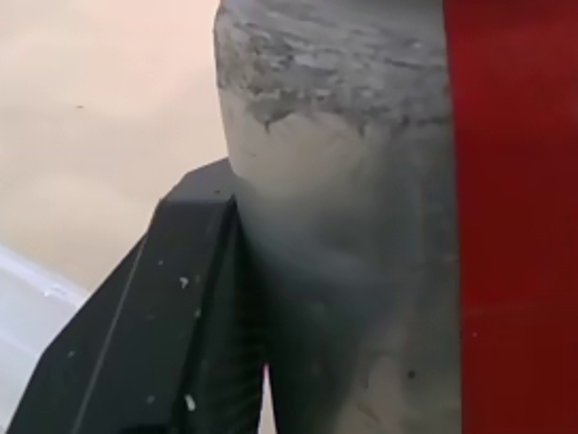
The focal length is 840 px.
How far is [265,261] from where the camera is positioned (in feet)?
0.245

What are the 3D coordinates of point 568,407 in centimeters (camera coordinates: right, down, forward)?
(2.2, 1.5, 6.6)

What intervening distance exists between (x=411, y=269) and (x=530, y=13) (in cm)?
2.1

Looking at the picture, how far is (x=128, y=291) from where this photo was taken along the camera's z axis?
0.238 ft

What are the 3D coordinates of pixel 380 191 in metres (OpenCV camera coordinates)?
(0.007, -0.002, 0.061)

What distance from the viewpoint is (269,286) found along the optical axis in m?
0.076

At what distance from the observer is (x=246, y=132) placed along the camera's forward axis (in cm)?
6.9

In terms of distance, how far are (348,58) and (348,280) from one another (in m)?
0.018

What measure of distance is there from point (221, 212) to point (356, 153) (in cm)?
2.1

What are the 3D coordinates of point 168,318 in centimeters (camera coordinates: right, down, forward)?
(-0.9, 0.8, 6.9)

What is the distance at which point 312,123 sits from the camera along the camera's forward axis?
0.205ft

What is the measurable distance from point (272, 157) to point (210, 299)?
0.50 inches

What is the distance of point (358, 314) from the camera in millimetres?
67

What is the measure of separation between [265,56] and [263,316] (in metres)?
0.028

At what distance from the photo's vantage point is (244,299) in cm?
7.8

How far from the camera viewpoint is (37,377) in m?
0.068

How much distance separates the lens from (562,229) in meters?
0.059
